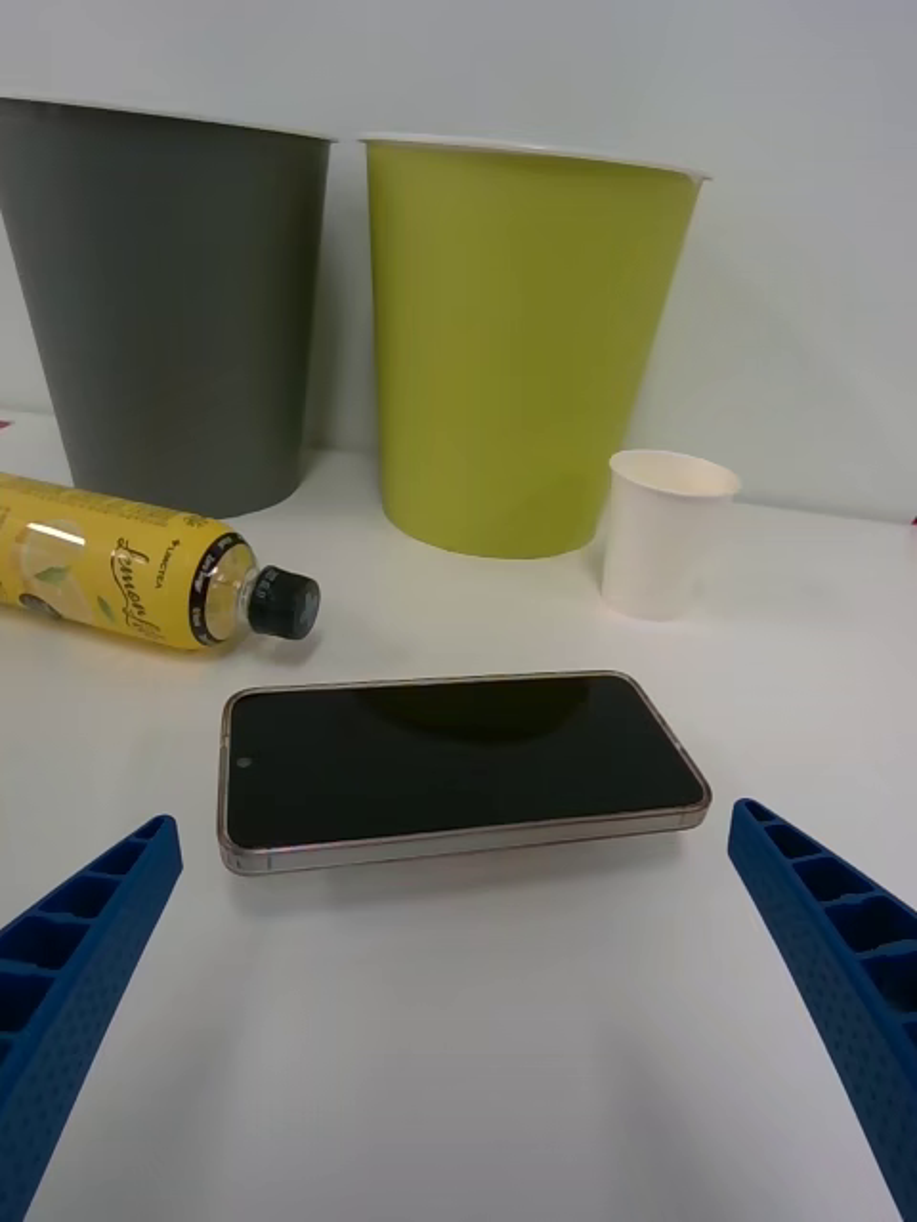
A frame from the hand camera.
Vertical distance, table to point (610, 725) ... 4 cm
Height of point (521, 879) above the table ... 0 cm
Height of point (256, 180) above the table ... 20 cm
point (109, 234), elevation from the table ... 17 cm
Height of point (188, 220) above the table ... 18 cm
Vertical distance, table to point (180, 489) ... 2 cm
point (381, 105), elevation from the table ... 25 cm
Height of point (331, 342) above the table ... 9 cm
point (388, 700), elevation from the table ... 4 cm
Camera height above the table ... 21 cm
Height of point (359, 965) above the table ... 0 cm
